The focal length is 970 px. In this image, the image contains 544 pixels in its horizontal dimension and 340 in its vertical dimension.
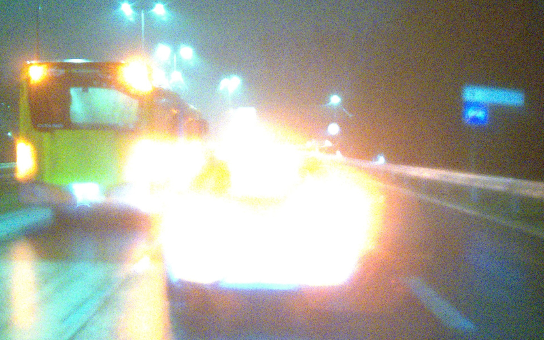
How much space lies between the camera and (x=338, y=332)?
8.20m

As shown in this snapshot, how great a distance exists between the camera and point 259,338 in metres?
7.99

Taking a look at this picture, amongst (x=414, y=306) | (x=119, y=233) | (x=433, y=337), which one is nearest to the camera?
(x=433, y=337)

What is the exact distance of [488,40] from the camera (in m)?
27.6

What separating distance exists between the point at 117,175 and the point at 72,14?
1382 centimetres

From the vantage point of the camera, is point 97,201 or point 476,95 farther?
point 476,95

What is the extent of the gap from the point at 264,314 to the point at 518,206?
16733mm

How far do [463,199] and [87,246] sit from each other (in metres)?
13.4

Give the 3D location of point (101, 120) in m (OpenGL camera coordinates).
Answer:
(-3.11, 0.84, -17.95)

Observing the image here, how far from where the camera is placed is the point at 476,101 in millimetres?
27594

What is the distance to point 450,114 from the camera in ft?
91.0

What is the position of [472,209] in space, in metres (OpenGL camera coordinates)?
(5.09, -1.07, -24.46)

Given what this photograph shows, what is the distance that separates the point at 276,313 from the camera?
329 inches

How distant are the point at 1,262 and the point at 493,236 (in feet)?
59.7

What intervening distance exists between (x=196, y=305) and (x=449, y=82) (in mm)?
20824

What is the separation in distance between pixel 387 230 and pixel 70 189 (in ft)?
19.8

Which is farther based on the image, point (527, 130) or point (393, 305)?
point (527, 130)

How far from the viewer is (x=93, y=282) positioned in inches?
707

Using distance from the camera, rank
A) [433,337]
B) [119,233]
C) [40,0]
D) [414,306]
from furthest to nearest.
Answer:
[40,0] > [119,233] > [414,306] > [433,337]

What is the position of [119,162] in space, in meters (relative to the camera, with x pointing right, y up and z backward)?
(-2.78, 0.07, -17.95)

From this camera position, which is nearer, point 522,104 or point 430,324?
point 430,324

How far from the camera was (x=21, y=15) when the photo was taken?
99.3ft

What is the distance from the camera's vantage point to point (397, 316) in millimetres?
9053
